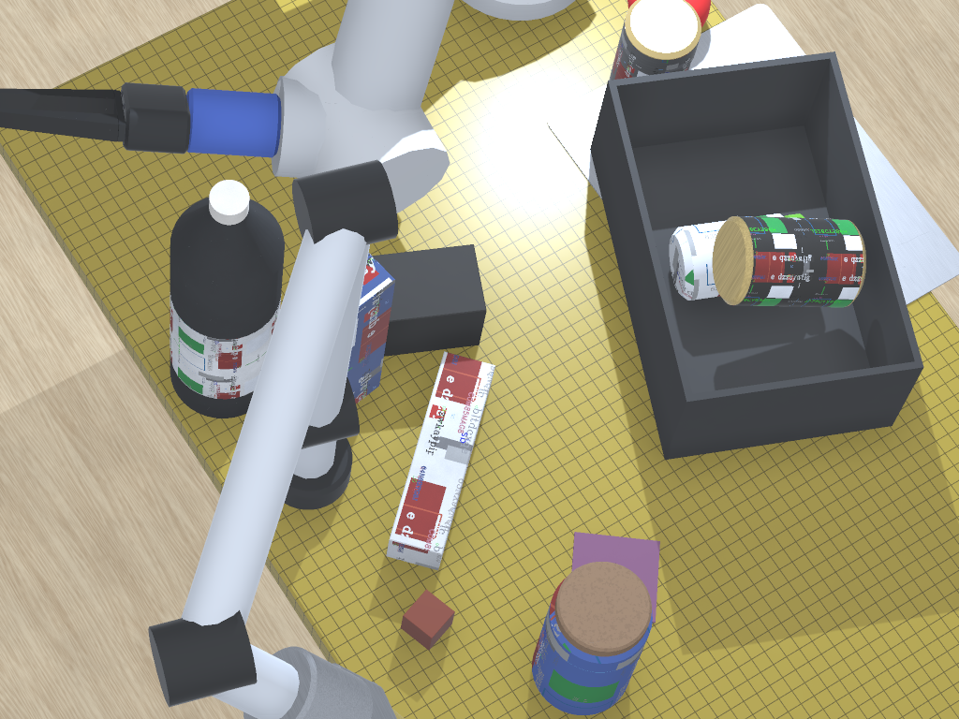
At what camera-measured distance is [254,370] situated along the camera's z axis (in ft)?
8.054

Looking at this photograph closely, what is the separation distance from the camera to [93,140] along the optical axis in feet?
8.601

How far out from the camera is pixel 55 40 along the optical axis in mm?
3532

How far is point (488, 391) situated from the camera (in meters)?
2.531

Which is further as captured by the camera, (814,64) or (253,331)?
(814,64)

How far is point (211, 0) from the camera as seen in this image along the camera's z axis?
140.71 inches

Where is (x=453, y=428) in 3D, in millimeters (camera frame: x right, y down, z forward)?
(-21, 57, 2497)

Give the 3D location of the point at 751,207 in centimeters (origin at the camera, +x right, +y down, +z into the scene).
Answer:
(23.8, -13.3, 264.9)

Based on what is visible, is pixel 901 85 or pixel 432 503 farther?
pixel 901 85

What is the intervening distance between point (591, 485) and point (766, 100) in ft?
1.242

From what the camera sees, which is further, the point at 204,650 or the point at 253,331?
the point at 253,331

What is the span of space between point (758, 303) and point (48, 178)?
0.618 metres

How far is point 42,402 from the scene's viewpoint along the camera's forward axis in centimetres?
333.9

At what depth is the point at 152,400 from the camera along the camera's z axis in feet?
10.998

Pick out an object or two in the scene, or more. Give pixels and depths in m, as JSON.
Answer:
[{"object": "cube", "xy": [427, 620], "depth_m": 2.434}]

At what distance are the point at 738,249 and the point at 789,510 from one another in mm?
227

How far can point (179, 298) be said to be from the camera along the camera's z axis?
2.358 m

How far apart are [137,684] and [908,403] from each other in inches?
39.70
